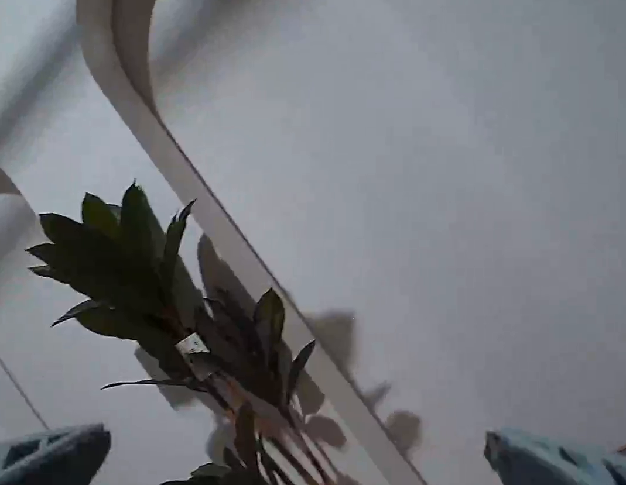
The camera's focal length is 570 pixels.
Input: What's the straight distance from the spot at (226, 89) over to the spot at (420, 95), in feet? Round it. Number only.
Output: 2
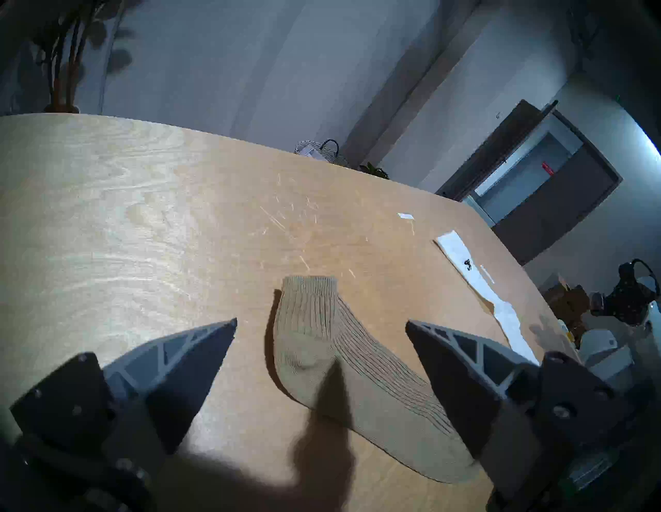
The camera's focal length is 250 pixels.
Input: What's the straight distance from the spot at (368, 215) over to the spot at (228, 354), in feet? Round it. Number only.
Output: 1
